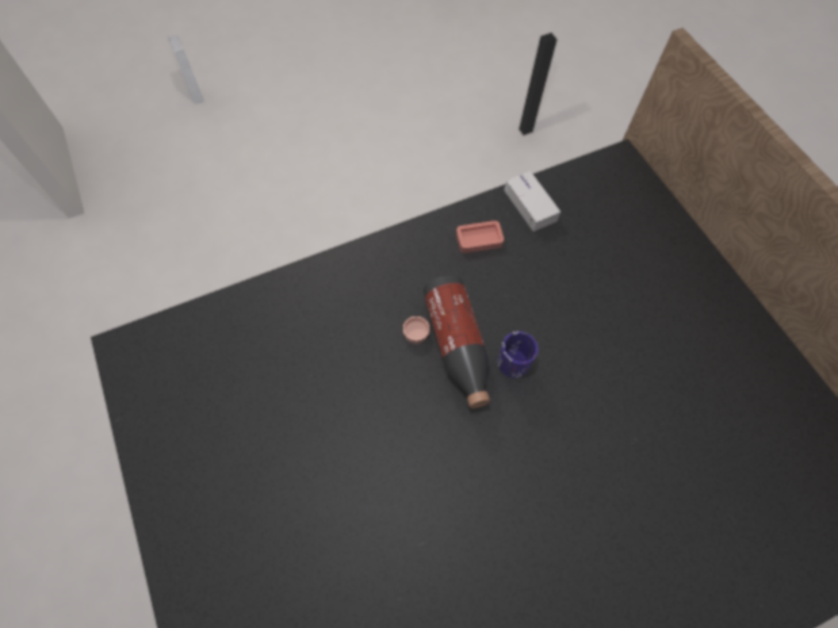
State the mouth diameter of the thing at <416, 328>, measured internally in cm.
4
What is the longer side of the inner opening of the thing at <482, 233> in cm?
6
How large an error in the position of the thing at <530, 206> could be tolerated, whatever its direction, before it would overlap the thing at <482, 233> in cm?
5
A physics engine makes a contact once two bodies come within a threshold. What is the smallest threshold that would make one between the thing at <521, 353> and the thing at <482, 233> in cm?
19
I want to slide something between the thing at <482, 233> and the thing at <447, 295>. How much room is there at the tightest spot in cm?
8
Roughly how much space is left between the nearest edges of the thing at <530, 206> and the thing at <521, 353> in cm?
23
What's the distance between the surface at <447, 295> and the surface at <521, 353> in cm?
15
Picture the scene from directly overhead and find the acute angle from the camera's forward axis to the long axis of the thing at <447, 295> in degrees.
16
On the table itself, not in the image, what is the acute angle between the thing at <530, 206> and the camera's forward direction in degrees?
29
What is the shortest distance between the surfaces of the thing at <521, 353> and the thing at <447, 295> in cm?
2
